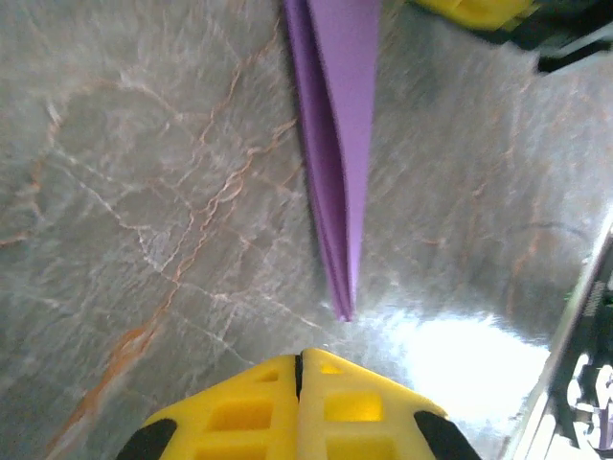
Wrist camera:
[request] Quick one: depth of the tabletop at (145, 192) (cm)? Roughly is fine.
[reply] 8 cm
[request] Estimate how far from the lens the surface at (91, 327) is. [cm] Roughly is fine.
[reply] 8 cm
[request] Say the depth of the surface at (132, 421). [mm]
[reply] 83 mm
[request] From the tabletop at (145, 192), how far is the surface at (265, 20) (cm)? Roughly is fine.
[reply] 6 cm
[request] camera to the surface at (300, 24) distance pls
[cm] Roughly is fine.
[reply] 11 cm
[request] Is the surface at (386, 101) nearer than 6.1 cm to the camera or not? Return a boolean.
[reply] False
